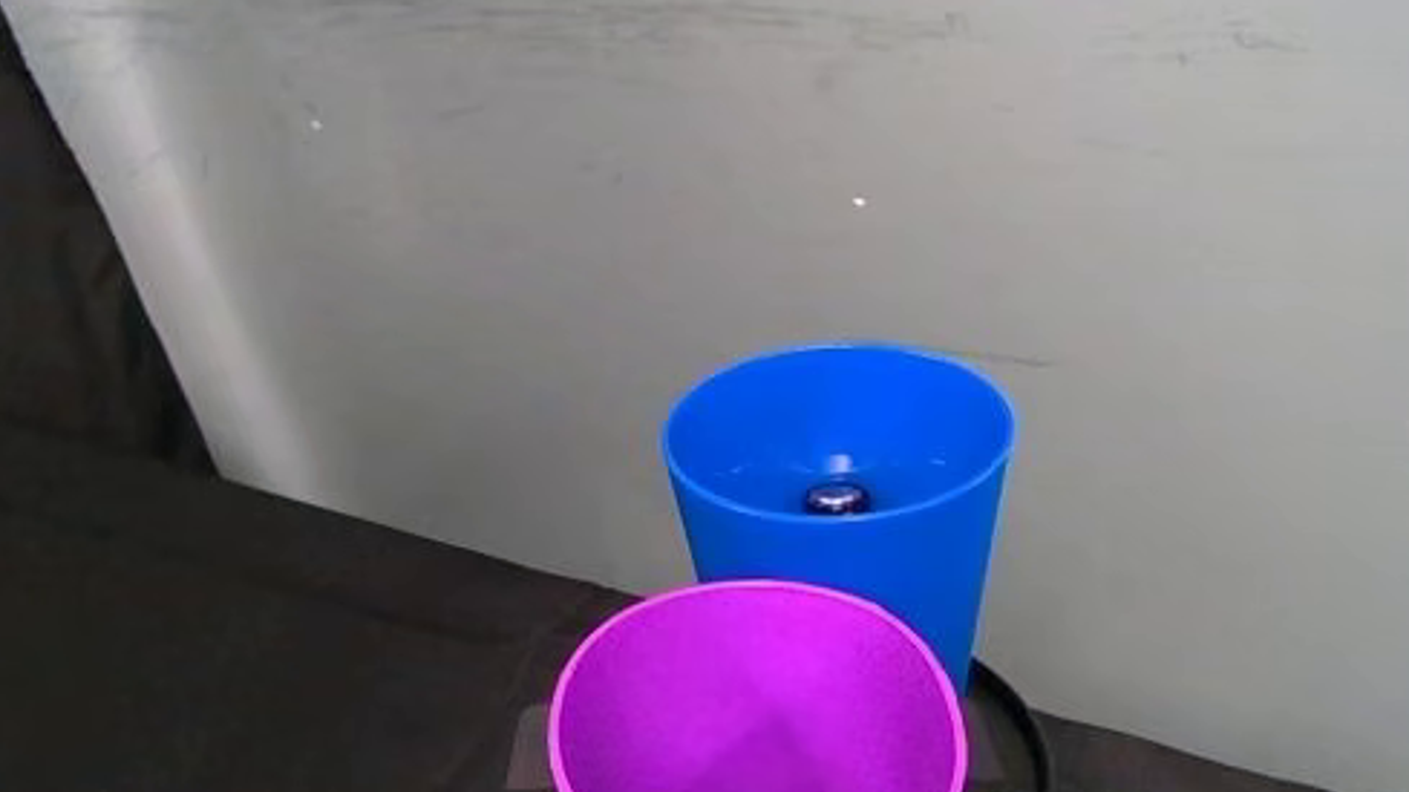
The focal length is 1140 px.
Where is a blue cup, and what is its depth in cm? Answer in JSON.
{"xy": [845, 468], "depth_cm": 23.8}
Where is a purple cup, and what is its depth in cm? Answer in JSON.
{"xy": [756, 735], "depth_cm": 14.9}
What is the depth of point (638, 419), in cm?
81.3
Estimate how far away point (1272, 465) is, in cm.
60.5
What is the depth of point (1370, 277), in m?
0.53
